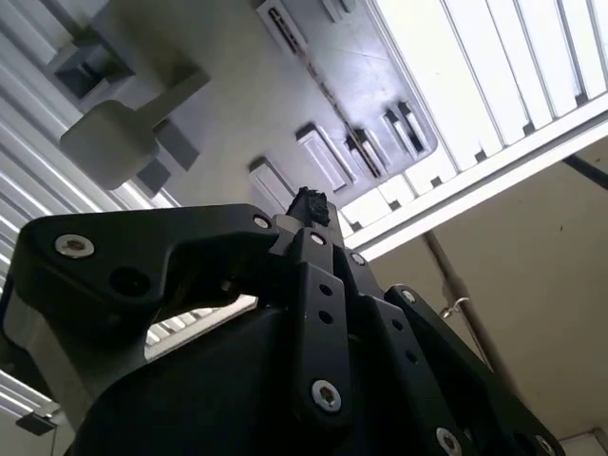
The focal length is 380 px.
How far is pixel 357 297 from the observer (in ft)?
0.34

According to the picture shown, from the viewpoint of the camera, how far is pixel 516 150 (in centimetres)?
30.3

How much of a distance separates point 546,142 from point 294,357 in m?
0.32

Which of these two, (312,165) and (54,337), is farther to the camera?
(312,165)

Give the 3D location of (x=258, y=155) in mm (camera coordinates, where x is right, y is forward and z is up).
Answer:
(-35, 298, 57)

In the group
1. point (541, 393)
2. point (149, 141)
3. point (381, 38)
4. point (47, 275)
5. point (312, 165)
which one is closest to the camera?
point (47, 275)

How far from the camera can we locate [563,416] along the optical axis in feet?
5.93

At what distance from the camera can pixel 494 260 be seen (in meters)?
1.30

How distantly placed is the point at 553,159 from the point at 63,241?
349mm

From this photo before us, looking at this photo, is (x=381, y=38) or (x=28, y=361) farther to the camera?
(x=381, y=38)

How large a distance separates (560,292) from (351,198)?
1.40m

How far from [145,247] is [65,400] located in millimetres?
30

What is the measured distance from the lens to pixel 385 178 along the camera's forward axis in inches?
12.06

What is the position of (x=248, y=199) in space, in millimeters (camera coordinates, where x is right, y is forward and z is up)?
(-46, 319, 24)

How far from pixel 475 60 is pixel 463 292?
0.32m

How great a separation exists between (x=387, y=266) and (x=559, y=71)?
1151 millimetres

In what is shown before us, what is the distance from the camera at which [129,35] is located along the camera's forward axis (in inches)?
10.05

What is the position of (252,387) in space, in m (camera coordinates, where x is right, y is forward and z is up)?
(-0.009, 0.066, -0.028)

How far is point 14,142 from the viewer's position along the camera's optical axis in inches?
11.83

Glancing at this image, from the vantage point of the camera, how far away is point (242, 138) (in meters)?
0.29

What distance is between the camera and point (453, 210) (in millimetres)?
331

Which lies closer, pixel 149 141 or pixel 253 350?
pixel 253 350

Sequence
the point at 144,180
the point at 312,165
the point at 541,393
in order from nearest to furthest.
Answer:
the point at 144,180, the point at 312,165, the point at 541,393
